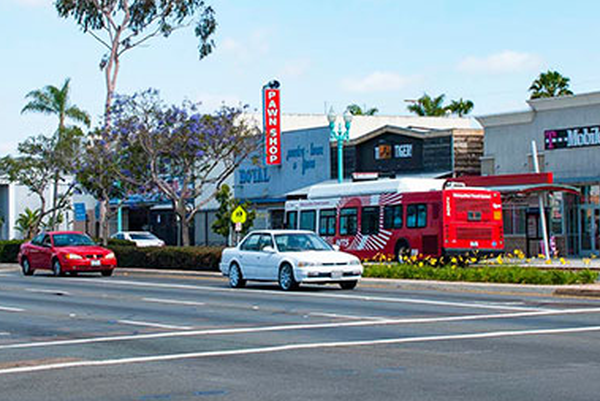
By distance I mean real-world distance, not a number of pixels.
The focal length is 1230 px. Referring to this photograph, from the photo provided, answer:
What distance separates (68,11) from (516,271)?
31086mm

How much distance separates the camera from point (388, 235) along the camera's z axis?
39932 millimetres

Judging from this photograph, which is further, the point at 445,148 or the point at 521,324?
the point at 445,148

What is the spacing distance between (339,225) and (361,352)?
87.4 ft

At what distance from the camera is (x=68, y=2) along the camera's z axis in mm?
54657

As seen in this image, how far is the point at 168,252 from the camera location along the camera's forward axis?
44.6 metres

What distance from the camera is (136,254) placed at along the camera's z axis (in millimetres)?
46945

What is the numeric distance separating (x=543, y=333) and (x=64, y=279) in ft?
77.4

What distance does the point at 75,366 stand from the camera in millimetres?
14557

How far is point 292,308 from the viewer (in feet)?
77.9

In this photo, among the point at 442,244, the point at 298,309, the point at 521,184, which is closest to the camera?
the point at 298,309

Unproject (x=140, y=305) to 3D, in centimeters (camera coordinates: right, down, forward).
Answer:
(-330, 216, 2550)

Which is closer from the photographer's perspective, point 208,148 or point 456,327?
point 456,327

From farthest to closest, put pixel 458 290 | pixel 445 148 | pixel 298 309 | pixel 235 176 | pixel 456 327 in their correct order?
1. pixel 235 176
2. pixel 445 148
3. pixel 458 290
4. pixel 298 309
5. pixel 456 327

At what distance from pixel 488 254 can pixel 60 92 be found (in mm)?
39427

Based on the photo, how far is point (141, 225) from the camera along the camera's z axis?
251 feet

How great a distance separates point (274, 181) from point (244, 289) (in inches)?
1273

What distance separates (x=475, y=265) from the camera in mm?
37288

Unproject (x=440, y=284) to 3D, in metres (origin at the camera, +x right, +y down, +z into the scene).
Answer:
(3.33, 1.98, 29.32)

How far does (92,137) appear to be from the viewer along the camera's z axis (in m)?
54.6

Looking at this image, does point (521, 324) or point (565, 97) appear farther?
point (565, 97)

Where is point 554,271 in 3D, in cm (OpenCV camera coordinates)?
(607, 169, 2961)

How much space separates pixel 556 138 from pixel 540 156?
44.5 inches
